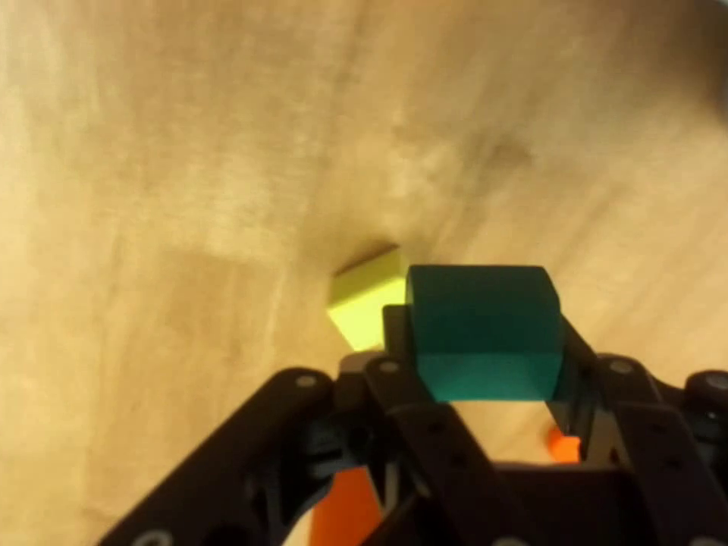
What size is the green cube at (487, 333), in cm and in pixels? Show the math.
True span ≈ 4.0 cm
Endpoints: (413, 334), (567, 333)
Apparent span = sqrt((567 - 413)^2 + (334 - 333)^2) = 154 px
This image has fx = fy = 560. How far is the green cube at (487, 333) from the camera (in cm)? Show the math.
Distance from the camera = focal length * true span / apparent span = 560 * 4.0 / 154 = 14.5 cm
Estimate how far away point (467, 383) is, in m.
0.142
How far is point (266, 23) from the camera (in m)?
0.182
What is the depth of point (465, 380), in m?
0.142
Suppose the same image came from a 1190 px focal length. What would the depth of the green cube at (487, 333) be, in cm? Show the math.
Distance from the camera = focal length * true span / apparent span = 1190 * 4.0 / 154 = 30.9 cm
